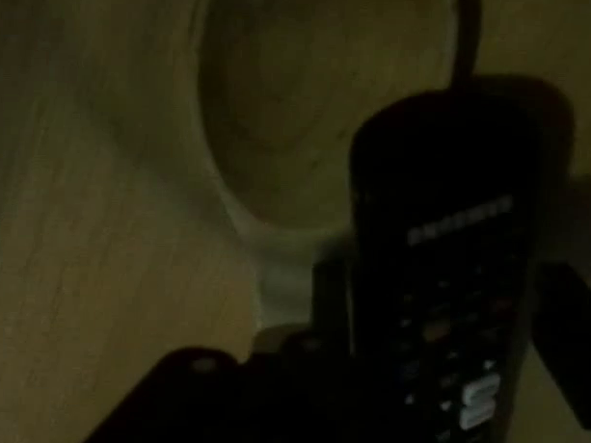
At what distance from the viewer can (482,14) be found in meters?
0.16

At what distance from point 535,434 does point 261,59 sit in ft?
0.57

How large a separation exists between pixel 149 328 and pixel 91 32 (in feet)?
0.27

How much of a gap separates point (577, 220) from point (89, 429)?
0.503 ft

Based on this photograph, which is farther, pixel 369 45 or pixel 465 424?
pixel 465 424

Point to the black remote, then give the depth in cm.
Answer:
[442,250], 16.2 cm

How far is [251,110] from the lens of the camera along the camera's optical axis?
0.513 feet

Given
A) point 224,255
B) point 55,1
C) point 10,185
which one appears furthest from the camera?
point 224,255

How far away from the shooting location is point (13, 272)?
172 mm

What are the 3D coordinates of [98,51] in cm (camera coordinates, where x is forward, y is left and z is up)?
(14.5, 4.0, 3.5)

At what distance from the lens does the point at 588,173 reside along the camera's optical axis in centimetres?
19.0

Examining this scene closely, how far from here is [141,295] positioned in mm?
183

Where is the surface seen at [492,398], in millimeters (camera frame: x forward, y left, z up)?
(195, -54, -49)

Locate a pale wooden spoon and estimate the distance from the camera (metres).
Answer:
(326, 59), 0.153 metres

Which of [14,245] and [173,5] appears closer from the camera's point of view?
[173,5]

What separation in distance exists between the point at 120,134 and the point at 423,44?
0.07 metres

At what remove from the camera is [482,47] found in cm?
16.2

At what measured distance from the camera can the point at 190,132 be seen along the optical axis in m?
0.16

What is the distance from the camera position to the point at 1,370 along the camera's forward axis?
0.19 m
